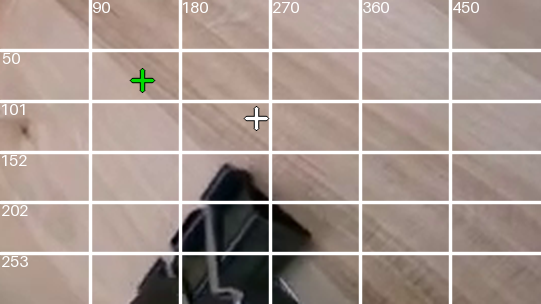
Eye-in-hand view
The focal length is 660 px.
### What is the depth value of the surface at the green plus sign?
14.0 cm

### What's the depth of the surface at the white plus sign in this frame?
12.8 cm

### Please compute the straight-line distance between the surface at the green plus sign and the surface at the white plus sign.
2.9 cm

